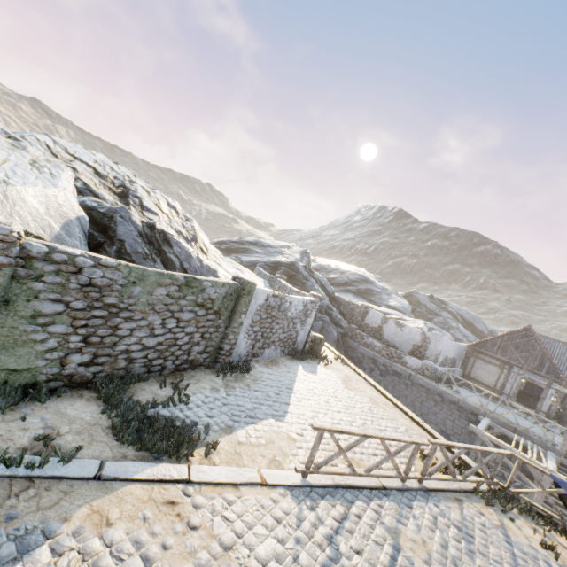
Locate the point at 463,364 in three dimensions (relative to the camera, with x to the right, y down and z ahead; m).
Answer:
(14.70, 6.61, 23.11)

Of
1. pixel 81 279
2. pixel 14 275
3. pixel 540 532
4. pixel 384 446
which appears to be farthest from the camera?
pixel 540 532

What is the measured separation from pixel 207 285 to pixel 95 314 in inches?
116

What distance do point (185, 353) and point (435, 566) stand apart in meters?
7.29

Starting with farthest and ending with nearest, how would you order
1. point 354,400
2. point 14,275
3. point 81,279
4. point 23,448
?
point 354,400 > point 81,279 > point 14,275 > point 23,448

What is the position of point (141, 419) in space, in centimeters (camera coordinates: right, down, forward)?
(-296, 283, 591)

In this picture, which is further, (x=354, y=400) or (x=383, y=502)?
(x=354, y=400)

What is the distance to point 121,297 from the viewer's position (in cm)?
646

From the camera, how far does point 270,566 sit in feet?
13.5

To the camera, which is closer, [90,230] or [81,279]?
[81,279]

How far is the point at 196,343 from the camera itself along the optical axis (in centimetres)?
876

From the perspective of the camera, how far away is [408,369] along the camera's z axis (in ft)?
66.9

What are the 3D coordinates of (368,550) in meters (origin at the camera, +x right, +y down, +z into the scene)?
(1.49, 4.66, 4.94)

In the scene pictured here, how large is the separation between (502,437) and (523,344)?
26.3ft

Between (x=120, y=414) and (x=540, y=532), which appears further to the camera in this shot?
(x=540, y=532)

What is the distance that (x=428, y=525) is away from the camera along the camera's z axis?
6031 mm

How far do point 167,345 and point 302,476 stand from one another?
15.5 ft

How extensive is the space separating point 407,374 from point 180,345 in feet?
56.8

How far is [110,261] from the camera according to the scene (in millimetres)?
6043

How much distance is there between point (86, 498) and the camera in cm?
412

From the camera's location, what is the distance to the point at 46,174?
785 cm

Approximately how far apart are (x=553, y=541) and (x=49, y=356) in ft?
39.3

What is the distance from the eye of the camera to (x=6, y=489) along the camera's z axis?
387 cm
